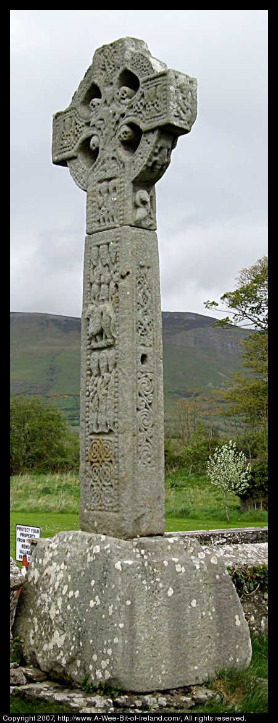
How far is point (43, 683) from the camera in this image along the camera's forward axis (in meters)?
5.76

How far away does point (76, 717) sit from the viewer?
5055mm

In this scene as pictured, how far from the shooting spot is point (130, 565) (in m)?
5.58

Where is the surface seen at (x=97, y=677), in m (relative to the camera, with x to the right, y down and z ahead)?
(-0.30, 2.28, 5.44)

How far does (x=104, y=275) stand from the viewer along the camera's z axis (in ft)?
21.2

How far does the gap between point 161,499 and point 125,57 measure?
3.76 m

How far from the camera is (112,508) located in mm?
6047

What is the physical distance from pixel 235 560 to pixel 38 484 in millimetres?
17859

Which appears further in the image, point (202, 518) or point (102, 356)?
point (202, 518)

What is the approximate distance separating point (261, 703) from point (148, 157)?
14.1 ft

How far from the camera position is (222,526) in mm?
17656

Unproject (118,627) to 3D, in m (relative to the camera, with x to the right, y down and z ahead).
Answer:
(-0.14, 1.91, 5.41)

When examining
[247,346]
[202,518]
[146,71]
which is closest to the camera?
[146,71]

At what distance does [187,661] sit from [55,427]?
3109cm

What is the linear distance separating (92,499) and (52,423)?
3068cm

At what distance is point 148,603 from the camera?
18.2ft

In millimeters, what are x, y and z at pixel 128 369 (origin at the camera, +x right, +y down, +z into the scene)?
(-88, 63, 6113)

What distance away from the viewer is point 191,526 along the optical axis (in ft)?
56.8

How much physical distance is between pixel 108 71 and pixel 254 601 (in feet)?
16.9

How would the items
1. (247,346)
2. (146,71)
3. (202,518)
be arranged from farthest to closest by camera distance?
(247,346) → (202,518) → (146,71)

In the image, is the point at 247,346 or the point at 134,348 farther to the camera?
the point at 247,346

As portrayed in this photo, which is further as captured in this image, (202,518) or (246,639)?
(202,518)

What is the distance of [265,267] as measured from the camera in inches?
1176
